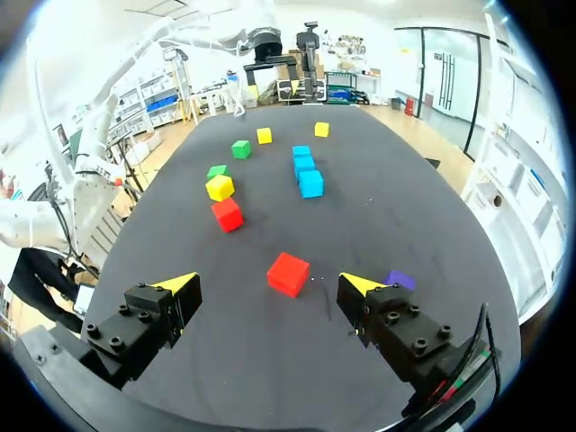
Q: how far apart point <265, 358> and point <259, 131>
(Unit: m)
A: 0.441 meters
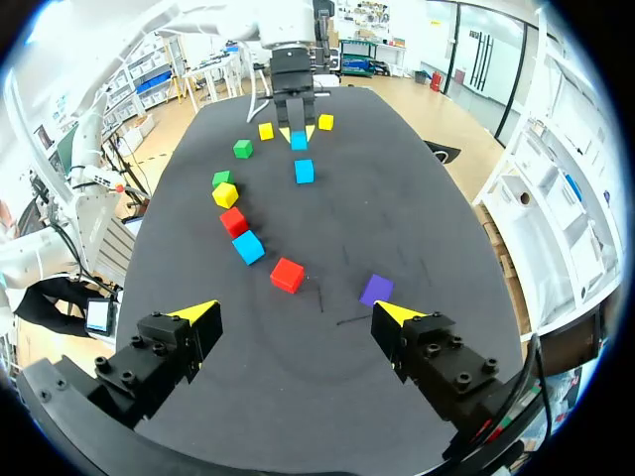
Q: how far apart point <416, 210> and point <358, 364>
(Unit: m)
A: 0.266 meters
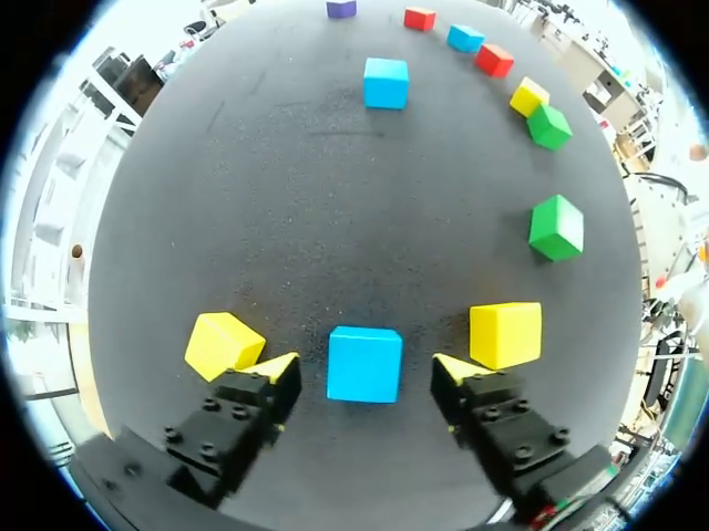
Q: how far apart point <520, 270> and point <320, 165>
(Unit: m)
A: 0.145 meters
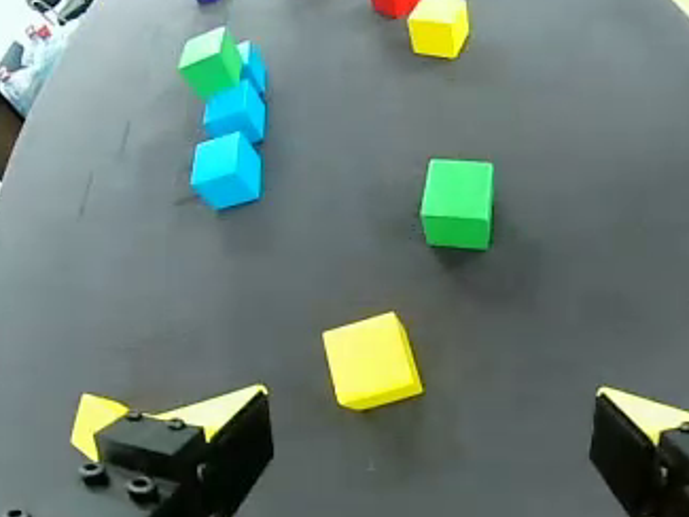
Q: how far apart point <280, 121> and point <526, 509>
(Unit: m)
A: 0.258 meters
